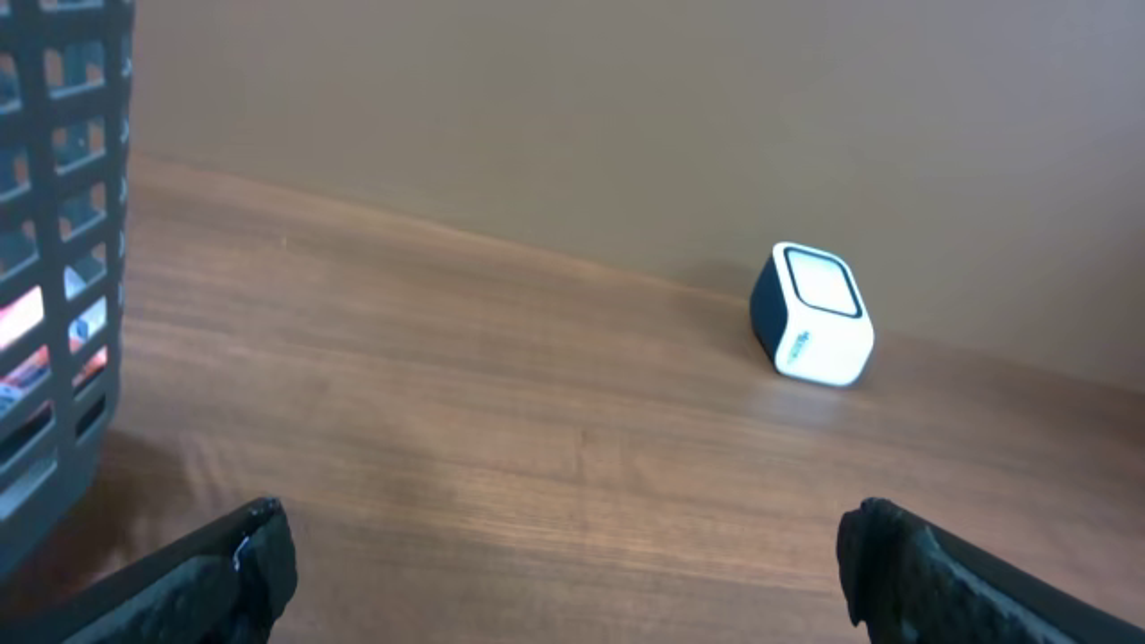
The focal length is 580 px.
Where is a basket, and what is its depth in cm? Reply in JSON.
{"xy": [65, 38], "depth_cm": 15.8}
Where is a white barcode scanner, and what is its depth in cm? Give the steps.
Position in the image: (813, 328)
Endpoints: (752, 299), (872, 329)
Apparent size = √((872 - 752)² + (329 - 299)²) = 124 px
Physical size ≈ 11.5 cm
Distance = focal length × physical size / apparent size = 580 × 11.5 / 124 = 53.8 cm
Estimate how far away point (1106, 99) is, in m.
0.566
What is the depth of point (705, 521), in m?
0.353
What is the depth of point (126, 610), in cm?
6.2
